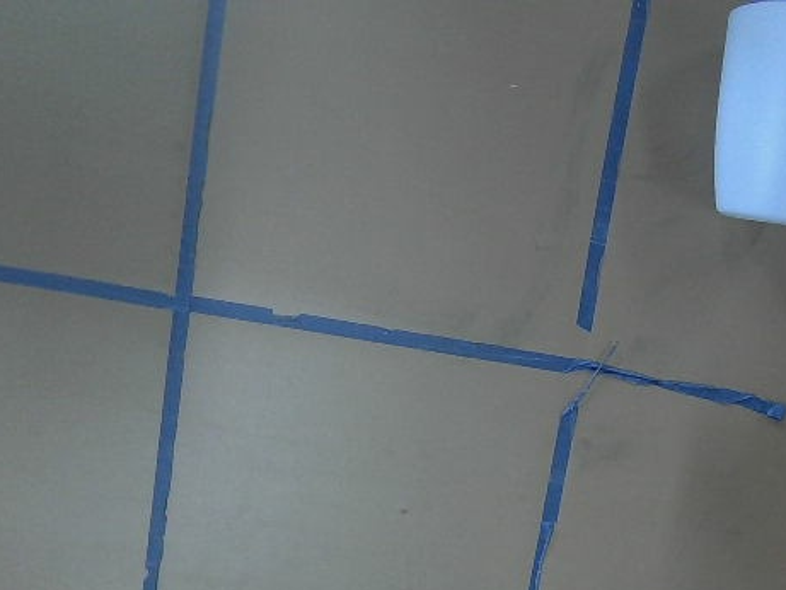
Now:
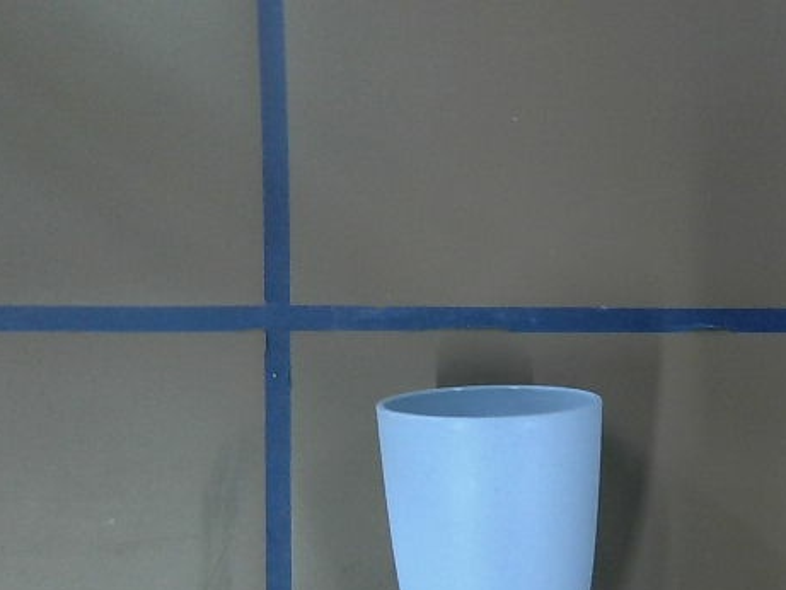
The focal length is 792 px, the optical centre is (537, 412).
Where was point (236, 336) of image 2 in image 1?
out of view
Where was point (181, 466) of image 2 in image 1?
[567, 57]
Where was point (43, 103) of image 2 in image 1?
out of view
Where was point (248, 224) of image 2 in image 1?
out of view
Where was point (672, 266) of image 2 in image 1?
out of view
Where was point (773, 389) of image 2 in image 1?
out of view
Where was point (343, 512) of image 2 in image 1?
[665, 108]
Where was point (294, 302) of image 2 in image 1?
out of view
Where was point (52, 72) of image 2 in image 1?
out of view
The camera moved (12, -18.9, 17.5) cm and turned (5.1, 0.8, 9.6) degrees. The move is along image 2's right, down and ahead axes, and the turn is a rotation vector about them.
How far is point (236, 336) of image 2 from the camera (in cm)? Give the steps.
Same point in image 1: out of view, so can't triangulate
Depth ~ 31.0 cm
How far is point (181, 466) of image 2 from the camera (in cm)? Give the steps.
Same point in image 1: (567, 57)
Lens distortion: small
With the camera's turn undone = (567, 57) rotated by (-5.1, -0.8, -9.6) degrees = (503, 139)
Shift in y = 139 - 466 = -327 px
Pixels from centre = 139 - 412 = -273 px
Depth = (focal length * move down - pixels from centre * move ahead) / shift = (792 * (-18.9) - (-273) * 17.5) / (-327) = (-14968.8 - (-4777.5)) / (-327) = -10191.3 / (-327) = 31.2 cm
